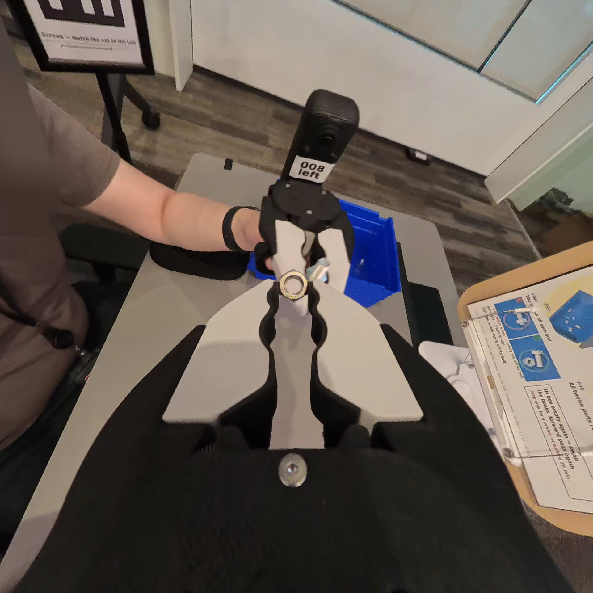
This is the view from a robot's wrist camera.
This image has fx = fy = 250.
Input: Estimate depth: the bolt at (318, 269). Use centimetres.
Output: 19
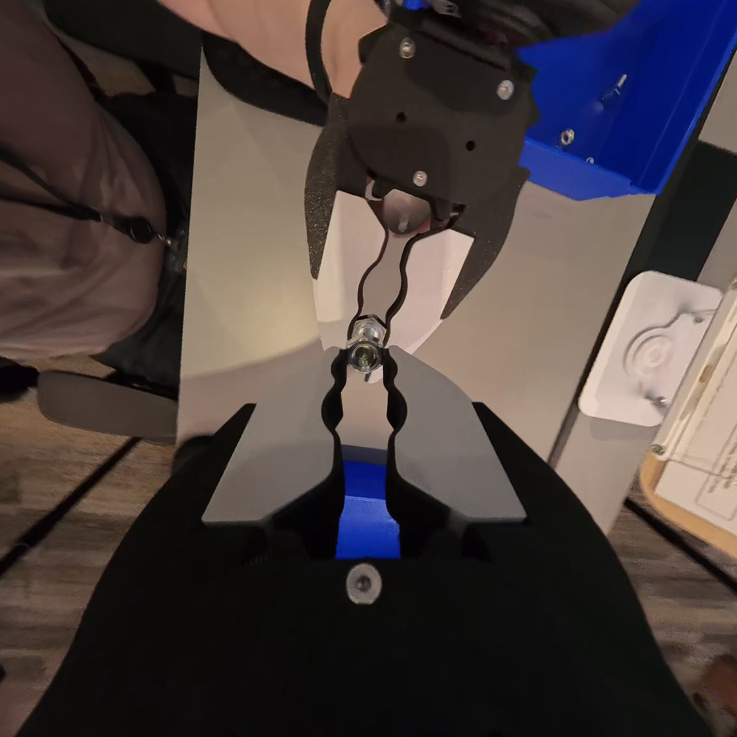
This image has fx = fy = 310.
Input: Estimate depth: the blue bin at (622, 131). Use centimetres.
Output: 37
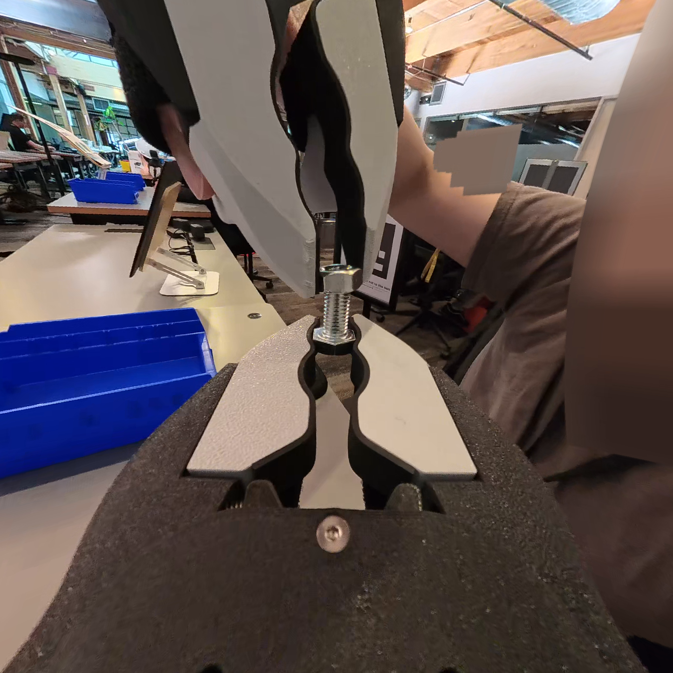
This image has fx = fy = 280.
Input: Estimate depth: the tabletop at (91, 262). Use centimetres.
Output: 103
